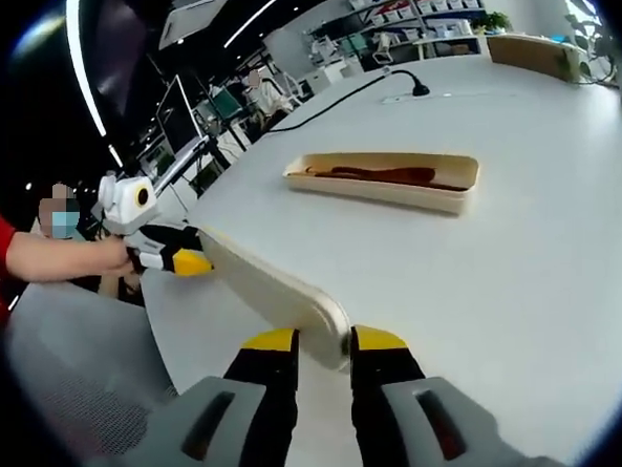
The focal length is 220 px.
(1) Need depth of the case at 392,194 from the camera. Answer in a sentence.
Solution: That's 7.1 inches.
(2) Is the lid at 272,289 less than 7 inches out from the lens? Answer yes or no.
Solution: Yes
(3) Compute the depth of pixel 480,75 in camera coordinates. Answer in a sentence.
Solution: I'd estimate 12.1 inches.
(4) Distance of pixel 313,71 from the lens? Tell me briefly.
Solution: Close to 122.3 inches.
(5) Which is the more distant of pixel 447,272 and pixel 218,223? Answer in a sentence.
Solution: Pixel 218,223 is the farther one.
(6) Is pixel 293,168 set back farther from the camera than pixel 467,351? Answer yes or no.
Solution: Yes
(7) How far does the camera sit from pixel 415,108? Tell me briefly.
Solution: Estimated at 12.2 inches.
